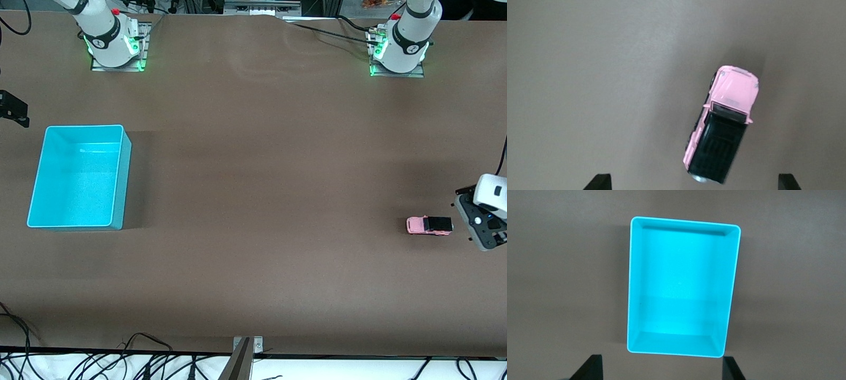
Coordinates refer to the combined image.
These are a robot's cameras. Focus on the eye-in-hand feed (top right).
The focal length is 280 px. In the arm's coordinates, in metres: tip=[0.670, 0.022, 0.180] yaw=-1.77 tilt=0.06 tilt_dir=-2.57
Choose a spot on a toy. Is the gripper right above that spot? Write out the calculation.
Toy: pixel (723, 123)
Spot straight below the gripper: (698, 106)
Error right in the image ≈ 0.024 m
Error up in the image ≈ -0.001 m
Image right, in the arm's axes = (cos(yaw), sin(yaw)) = (cos(-1.77), sin(-1.77)) = (-0.198, -0.980)
Image up, in the arm's axes = (-sin(yaw), cos(yaw)) = (0.980, -0.198)
Move = error right × image right + error up × image up = 0.024 × (-0.198, -0.980) + (-0.001) × (0.980, -0.198) = (-0.006, -0.023) m
New position = tip + move = (0.670, 0.022) + (-0.006, -0.023) = (0.664, -0.001) m
Length of the move = √((-0.006)² + (-0.023)²) = 0.024 m
Lined up (within 0.02 m)? 0.024 ≥ 0.02, so no
